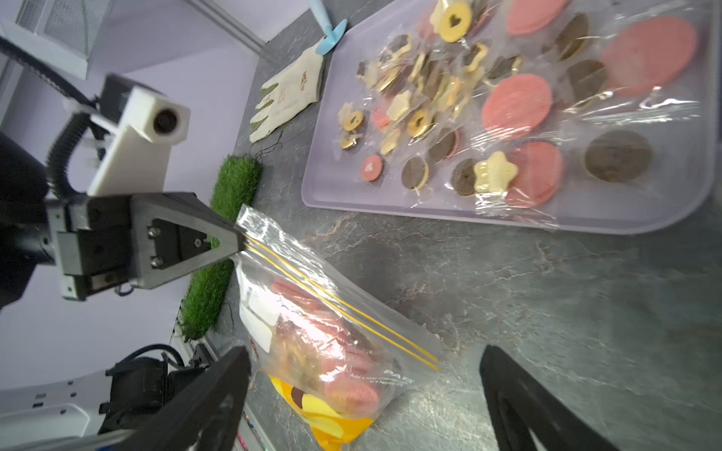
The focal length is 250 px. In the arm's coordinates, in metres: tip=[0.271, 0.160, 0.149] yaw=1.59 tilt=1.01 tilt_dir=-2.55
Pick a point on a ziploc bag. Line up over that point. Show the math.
Ziploc bag: pixel (342, 353)
Going straight down, the gripper lands at: (483, 338)
Gap right in the picture ~ -0.063 m
Gap up in the picture ~ -0.007 m
Picture right, in the arm's axes = (cos(yaw), sin(yaw)) = (cos(1.59), sin(1.59)) = (-0.019, 1.000)
Picture up, in the arm's axes = (-sin(yaw), cos(yaw)) = (-1.000, -0.019)
Move = gap right * picture right + gap up * picture up = -0.063 * (-0.019, 1.000) + (-0.007) * (-1.000, -0.019) = (0.008, -0.063) m
Target = tip + move = (0.271, 0.160) + (0.008, -0.063) = (0.279, 0.097) m
Distance to move = sqrt(0.008**2 + (-0.063)**2) = 0.064 m
Already lined up (within 0.02 m)? 0.064 >= 0.02, so no
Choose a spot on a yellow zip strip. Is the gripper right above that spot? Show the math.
Yellow zip strip: pixel (274, 254)
Going straight down, the gripper lands at: (483, 338)
Gap right in the picture ~ -0.090 m
Gap up in the picture ~ 0.052 m
Picture right, in the arm's axes = (cos(yaw), sin(yaw)) = (cos(1.59), sin(1.59)) = (-0.019, 1.000)
Picture up, in the arm's axes = (-sin(yaw), cos(yaw)) = (-1.000, -0.019)
Move = gap right * picture right + gap up * picture up = -0.090 * (-0.019, 1.000) + 0.052 * (-1.000, -0.019) = (-0.050, -0.091) m
Target = tip + move = (0.271, 0.160) + (-0.050, -0.091) = (0.221, 0.069) m
Distance to move = sqrt((-0.050)**2 + (-0.091)**2) = 0.104 m
Lined up (within 0.02 m)? 0.104 >= 0.02, so no
